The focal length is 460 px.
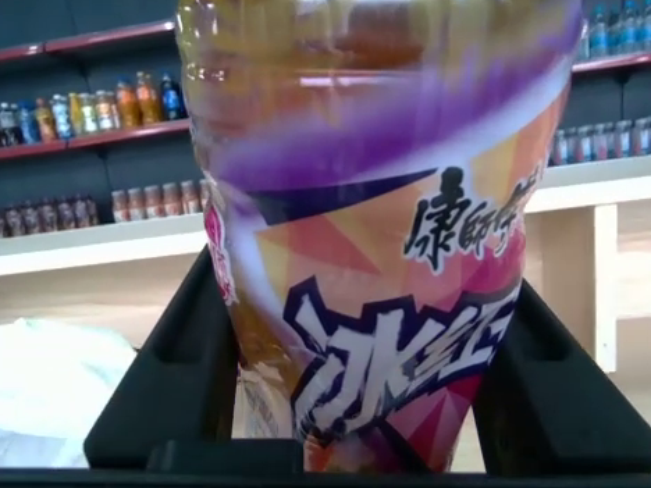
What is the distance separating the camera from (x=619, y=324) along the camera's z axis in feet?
1.589

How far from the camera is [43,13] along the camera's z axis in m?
1.578

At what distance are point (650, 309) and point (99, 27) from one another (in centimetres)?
182.7

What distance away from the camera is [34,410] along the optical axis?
314 mm

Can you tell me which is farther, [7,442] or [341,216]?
[7,442]

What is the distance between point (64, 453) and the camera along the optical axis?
0.329 metres

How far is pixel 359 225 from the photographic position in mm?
65

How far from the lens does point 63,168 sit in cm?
173.1

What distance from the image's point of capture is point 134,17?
1610 mm

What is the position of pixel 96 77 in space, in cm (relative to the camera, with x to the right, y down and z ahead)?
(-86.0, -62.7, 166.7)

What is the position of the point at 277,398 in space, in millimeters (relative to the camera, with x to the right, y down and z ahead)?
(-9, 30, 88)

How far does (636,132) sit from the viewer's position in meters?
1.613

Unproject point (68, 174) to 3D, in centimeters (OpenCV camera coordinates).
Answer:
(-100.8, -27.2, 174.0)

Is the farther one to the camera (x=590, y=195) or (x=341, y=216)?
(x=590, y=195)

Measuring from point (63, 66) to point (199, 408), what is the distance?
6.441ft

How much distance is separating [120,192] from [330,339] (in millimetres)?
1821

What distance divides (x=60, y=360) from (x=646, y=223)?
1.777 feet

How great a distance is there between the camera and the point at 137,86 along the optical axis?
64.82 inches

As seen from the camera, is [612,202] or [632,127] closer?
[612,202]

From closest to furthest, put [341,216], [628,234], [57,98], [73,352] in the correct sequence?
[341,216], [73,352], [628,234], [57,98]

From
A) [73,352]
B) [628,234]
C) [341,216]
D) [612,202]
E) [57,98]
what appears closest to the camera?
[341,216]

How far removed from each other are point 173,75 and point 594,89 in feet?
5.163

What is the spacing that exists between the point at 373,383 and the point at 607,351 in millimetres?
415
